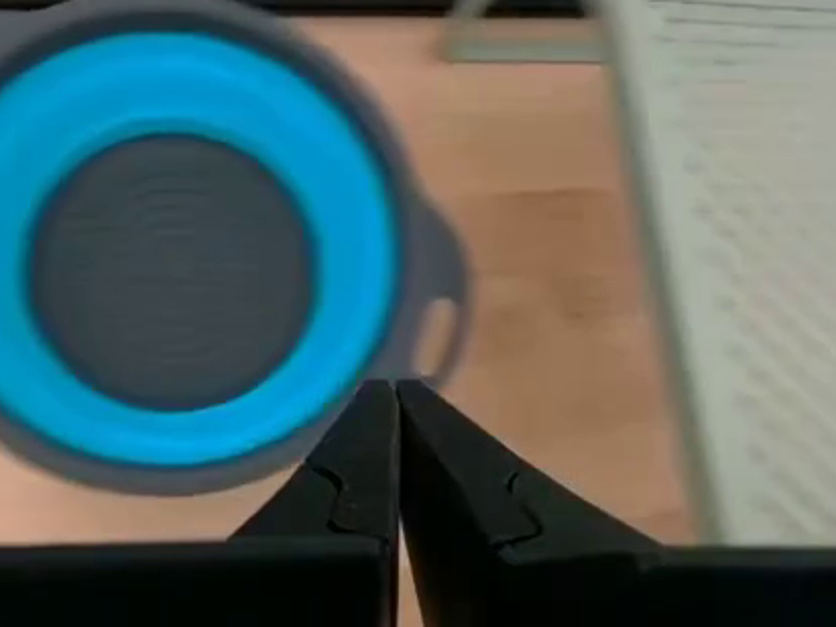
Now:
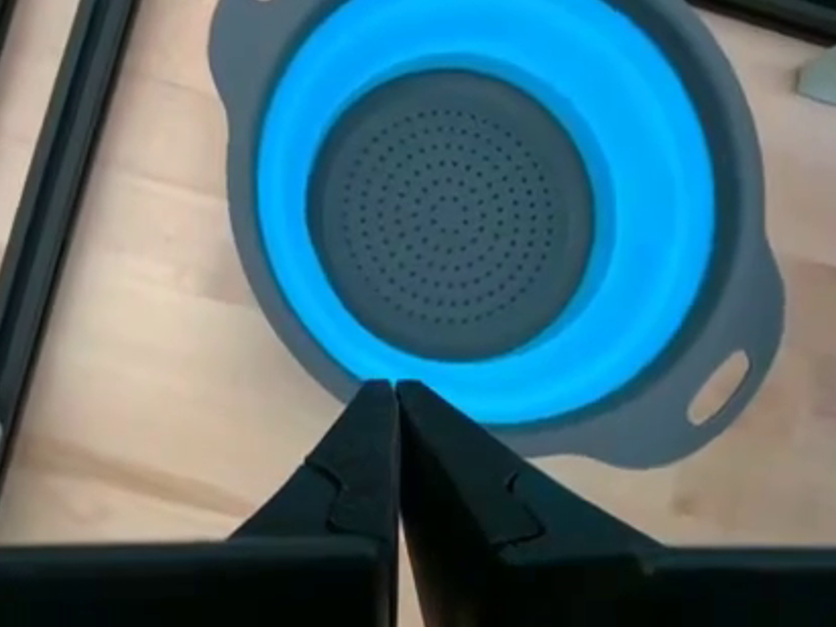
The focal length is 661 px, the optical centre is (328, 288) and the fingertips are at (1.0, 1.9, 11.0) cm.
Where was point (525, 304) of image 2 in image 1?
[280, 320]
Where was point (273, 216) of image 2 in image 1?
out of view
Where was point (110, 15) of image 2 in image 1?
out of view
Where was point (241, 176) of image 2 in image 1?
out of view
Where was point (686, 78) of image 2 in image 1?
[312, 81]
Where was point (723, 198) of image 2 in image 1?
[381, 173]
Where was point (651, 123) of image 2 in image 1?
[306, 128]
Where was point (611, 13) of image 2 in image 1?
[227, 49]
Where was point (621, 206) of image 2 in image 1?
[316, 206]
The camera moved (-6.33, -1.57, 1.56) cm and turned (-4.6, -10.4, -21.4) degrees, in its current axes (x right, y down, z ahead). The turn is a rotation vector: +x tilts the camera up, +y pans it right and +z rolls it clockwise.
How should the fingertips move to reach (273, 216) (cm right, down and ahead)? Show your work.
In image 1: out of view, so can't triangulate
Estimated depth ≈ 26.8 cm
Right of the camera = (x - centre x) × depth / focal length = (273 - 328) × 26.8 / 661 = -2.2 cm
Down from the camera = (y - centre y) × depth / focal length = (216 - 288) × 26.8 / 661 = -2.9 cm
Offset = (right, down, depth) - fingertips = (-2.2, -2.9, 26.8) - (1.0, 1.9, 11.0) = (-3.2, -4.8, 15.8) cm
Would the fingertips close on that exact spot? no
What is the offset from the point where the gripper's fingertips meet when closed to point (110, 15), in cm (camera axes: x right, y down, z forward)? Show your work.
In image 1: out of view, so can't triangulate
Estimated depth ≈ 30.7 cm
Right of the camera = (x - centre x) × depth / focal length = (110 - 328) × 30.7 / 661 = -10.1 cm
Down from the camera = (y - centre y) × depth / focal length = (15 - 288) × 30.7 / 661 = -12.7 cm
Offset = (right, down, depth) - fingertips = (-10.1, -12.7, 30.7) - (1.0, 1.9, 11.0) = (-11.1, -14.6, 19.7) cm
Would the fingertips close on that exact spot? no
